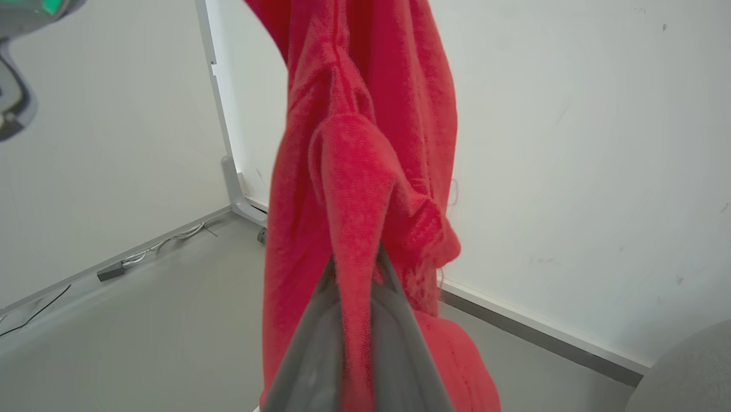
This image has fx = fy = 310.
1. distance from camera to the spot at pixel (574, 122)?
About 45 cm from the camera.
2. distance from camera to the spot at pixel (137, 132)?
About 76 cm from the camera.
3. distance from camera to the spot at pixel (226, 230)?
About 101 cm from the camera.
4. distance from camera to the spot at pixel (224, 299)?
About 75 cm from the camera.
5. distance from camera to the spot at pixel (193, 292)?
About 77 cm from the camera.
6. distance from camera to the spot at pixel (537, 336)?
About 59 cm from the camera.
